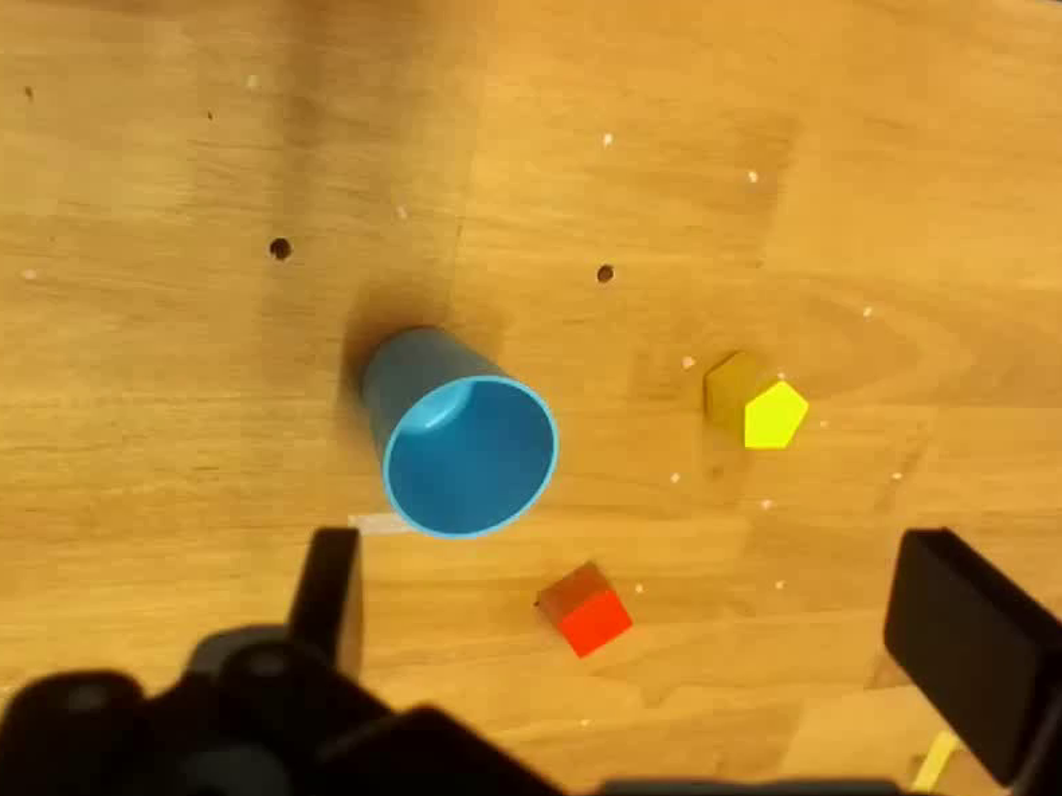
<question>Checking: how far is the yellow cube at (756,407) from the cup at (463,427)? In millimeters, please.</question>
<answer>156mm</answer>
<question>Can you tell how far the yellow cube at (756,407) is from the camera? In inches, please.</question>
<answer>20.3in</answer>
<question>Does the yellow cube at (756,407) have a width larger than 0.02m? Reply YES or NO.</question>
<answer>YES</answer>
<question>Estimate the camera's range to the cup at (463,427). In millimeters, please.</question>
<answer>486mm</answer>
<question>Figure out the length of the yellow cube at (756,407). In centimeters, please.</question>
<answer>5.5cm</answer>
